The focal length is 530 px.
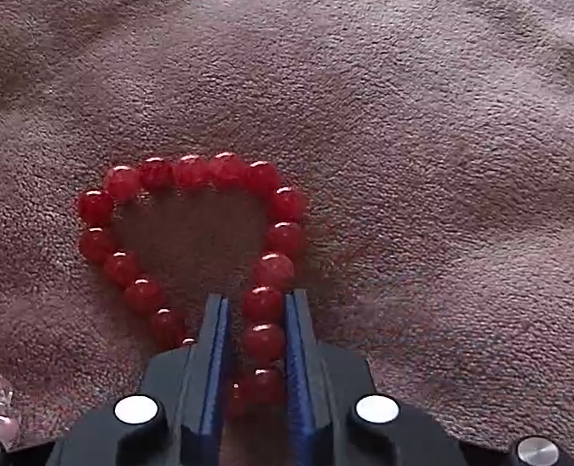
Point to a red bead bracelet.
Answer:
[192, 176]

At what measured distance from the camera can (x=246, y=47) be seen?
0.531 feet

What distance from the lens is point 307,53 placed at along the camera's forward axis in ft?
0.527

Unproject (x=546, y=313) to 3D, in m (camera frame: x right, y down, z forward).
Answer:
(0.064, 0.021, 0.118)

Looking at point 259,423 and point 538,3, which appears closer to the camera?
point 259,423

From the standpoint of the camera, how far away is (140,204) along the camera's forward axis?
0.132m

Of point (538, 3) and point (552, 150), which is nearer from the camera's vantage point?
point (552, 150)

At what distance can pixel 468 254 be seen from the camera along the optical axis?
0.414ft

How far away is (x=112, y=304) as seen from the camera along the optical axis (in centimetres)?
11.8

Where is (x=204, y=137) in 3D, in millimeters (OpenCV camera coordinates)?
(-23, -26, 143)

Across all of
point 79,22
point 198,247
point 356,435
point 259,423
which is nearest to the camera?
point 356,435

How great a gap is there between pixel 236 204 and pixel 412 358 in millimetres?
58

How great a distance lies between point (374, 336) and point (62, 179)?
0.301 feet

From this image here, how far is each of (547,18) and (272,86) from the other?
0.120 meters

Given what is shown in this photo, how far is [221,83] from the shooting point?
0.153 meters

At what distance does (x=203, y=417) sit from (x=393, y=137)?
0.095m

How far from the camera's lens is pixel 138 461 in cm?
7.2

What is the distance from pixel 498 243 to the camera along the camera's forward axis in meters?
0.128
